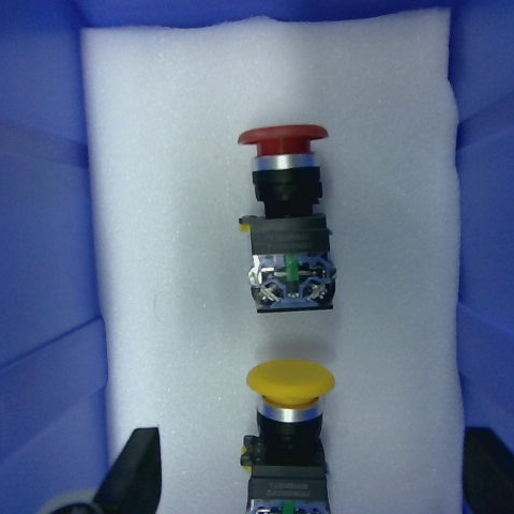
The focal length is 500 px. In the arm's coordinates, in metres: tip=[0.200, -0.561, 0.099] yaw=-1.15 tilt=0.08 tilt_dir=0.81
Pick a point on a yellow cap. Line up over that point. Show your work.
Yellow cap: pixel (290, 382)
Where the gripper would land: (312, 390)
Offset right in the image ≈ -0.010 m
Offset up in the image ≈ 0.003 m
Image right, in the arm's axes = (cos(yaw), sin(yaw)) = (cos(-1.15), sin(-1.15)) = (0.408, -0.913)
Image up, in the arm's axes = (-sin(yaw), cos(yaw)) = (0.913, 0.408)
Move = offset right × image right + offset up × image up = -0.010 × (0.408, -0.913) + 0.003 × (0.913, 0.408) = (-0.001, 0.010) m
Goal = tip + move = (0.200, -0.561) + (-0.001, 0.010) = (0.199, -0.551) m
Length of the move = √((-0.001)² + 0.010²) = 0.010 m
Lined up to begin with (within 0.02 m)? 0.010 < 0.02, so yes
